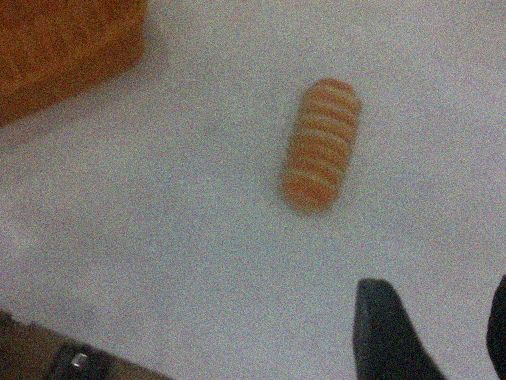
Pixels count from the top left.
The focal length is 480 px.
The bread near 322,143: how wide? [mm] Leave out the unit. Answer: 63
